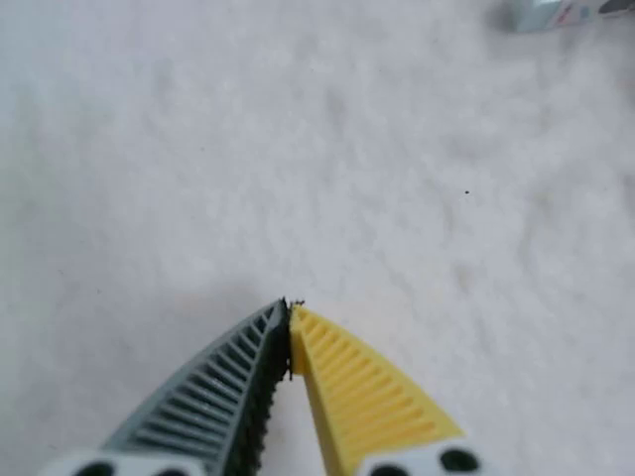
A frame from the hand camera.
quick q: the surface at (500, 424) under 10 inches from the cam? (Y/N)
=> Y
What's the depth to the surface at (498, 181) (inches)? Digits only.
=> 5.7
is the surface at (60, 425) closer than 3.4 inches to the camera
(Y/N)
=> N
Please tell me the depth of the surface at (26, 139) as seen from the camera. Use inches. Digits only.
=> 6.4
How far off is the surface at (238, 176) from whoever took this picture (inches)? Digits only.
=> 6.0
